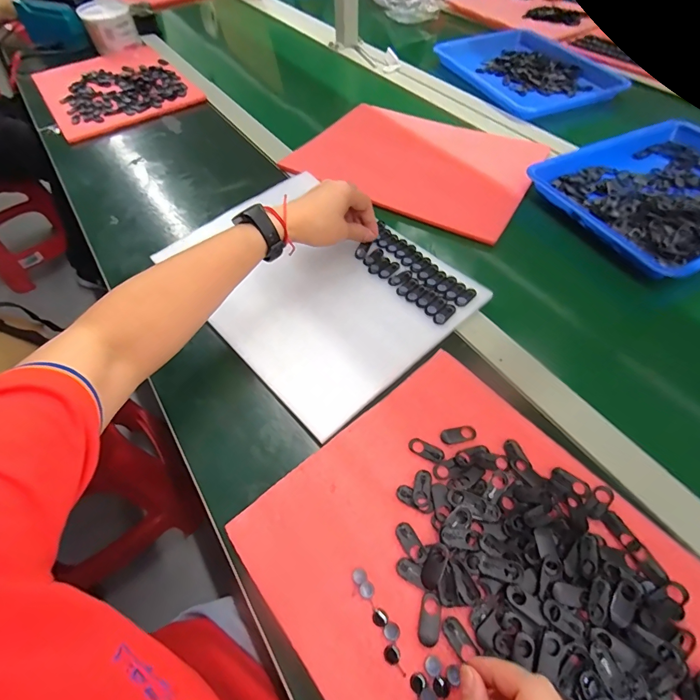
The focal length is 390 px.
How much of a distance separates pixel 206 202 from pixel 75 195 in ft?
0.738

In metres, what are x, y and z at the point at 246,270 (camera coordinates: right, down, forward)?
(-0.105, -0.081, 0.400)

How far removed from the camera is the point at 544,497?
1.044 ft

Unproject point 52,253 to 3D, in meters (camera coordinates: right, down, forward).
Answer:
(-1.132, -0.369, 1.497)

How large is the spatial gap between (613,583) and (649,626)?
0.101 ft

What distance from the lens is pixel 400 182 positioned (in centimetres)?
64.2

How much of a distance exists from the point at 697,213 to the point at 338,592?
24.78 inches

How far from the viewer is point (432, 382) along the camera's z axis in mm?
390

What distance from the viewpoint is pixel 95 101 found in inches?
30.71

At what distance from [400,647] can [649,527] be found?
21.6 cm

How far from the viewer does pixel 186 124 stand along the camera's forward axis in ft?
2.384

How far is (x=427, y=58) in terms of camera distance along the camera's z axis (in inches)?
43.42

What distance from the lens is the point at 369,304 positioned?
44.9cm

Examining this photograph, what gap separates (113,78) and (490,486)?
3.467ft

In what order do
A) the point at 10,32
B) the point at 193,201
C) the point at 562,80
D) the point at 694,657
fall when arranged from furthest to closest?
the point at 10,32
the point at 562,80
the point at 193,201
the point at 694,657

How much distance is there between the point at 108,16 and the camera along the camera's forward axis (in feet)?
2.954

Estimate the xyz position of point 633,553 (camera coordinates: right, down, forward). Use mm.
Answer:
(215, 154, 298)

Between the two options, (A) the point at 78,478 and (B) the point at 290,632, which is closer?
(A) the point at 78,478

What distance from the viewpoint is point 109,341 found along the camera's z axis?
1.024ft

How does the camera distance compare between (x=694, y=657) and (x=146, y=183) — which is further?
(x=146, y=183)

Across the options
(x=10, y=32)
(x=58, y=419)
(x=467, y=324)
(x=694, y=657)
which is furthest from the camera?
(x=10, y=32)

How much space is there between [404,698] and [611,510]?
21.0 cm

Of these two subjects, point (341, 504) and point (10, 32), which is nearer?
point (341, 504)
